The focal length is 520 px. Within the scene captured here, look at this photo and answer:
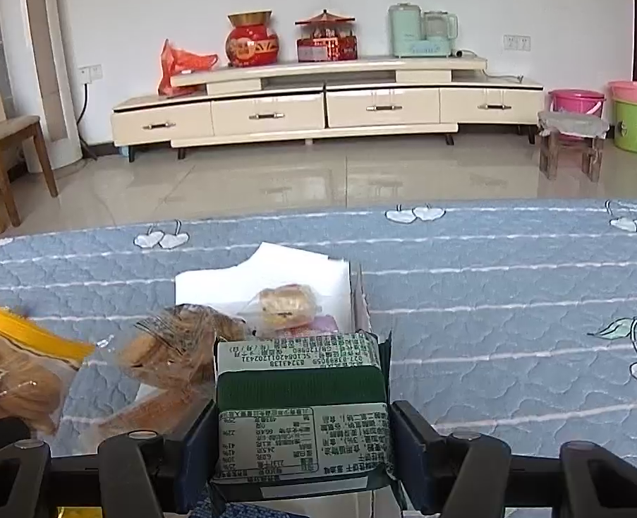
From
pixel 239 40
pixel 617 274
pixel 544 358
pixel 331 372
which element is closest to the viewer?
pixel 331 372

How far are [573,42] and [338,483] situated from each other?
11.000 feet

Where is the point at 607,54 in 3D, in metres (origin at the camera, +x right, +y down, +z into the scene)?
(1.822, -1.300, 2.761)

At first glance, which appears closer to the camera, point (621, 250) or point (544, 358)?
point (544, 358)

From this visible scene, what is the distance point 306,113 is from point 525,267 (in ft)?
7.543

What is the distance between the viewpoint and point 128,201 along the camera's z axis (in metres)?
2.361

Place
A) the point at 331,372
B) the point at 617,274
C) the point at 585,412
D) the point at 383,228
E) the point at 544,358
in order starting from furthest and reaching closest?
the point at 383,228
the point at 617,274
the point at 544,358
the point at 585,412
the point at 331,372

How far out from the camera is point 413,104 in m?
2.694

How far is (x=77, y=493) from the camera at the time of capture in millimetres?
80

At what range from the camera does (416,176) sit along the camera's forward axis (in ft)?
7.847

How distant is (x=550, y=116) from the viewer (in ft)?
7.273

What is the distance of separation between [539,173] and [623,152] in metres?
0.782

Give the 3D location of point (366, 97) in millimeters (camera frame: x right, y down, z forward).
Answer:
(255, -851, 2678)

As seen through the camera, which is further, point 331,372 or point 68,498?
point 331,372

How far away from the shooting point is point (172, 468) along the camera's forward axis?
0.296 feet

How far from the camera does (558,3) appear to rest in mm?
2640

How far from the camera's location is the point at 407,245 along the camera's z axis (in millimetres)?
613

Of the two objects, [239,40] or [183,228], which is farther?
[239,40]

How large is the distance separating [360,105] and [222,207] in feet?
3.221

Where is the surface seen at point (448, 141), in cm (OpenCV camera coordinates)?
(72.1, -65.6, 281.3)

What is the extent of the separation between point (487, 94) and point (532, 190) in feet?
2.536

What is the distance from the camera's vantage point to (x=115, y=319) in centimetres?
52.5

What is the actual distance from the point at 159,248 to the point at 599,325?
1.756ft
